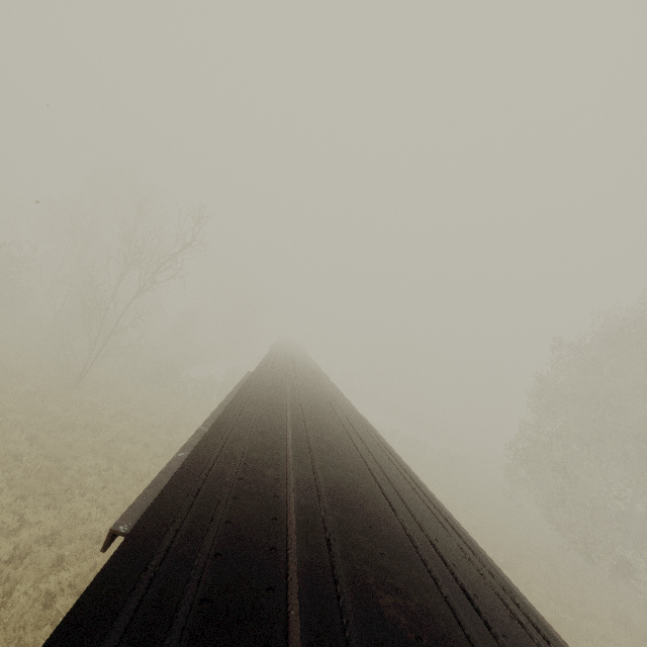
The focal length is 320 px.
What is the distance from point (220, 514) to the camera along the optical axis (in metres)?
2.36

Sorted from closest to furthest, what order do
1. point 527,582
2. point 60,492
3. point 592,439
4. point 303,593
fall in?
point 303,593 < point 60,492 < point 527,582 < point 592,439

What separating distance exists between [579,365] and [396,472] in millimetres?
24722

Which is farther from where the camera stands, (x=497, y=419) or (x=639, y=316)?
(x=497, y=419)

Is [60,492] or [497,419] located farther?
[497,419]

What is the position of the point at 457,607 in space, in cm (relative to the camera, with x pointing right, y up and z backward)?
(89, -189, -215)

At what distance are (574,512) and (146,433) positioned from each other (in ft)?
84.9

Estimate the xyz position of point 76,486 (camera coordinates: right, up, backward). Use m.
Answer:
(-7.41, -4.89, -9.70)

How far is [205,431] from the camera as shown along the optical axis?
4.05 metres

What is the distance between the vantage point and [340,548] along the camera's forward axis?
2320 mm

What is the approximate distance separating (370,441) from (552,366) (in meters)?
21.0

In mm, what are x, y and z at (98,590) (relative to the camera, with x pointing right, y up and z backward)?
(-1103, -1312, -1587)

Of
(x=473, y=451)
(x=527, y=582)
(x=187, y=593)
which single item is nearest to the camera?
(x=187, y=593)

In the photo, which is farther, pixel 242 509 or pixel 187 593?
pixel 242 509

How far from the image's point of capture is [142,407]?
52.6 feet

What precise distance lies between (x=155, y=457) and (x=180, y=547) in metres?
13.2

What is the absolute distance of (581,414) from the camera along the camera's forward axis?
64.8ft

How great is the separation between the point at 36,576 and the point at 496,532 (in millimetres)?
22050

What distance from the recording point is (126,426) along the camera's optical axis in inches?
551
